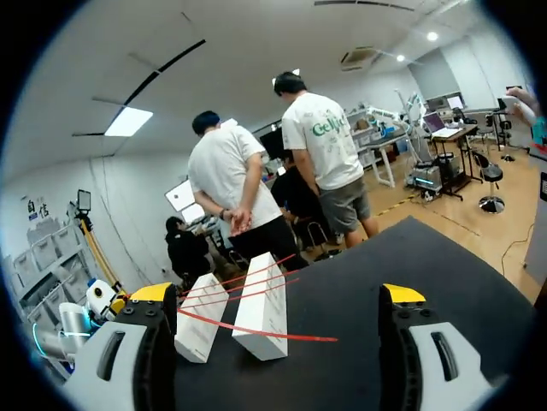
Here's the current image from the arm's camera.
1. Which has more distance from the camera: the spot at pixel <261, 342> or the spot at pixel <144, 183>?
The spot at pixel <144, 183>.
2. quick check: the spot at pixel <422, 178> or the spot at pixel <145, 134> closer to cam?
The spot at pixel <422, 178>.
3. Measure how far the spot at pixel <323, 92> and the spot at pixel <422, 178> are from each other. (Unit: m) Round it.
3.2 m.
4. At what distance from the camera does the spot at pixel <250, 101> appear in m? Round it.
3.4 m.
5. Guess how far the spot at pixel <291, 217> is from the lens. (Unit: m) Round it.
1.4 m.
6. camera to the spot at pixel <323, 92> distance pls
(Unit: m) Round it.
3.7 m.
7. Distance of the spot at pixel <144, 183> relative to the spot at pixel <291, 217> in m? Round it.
3.1 m.
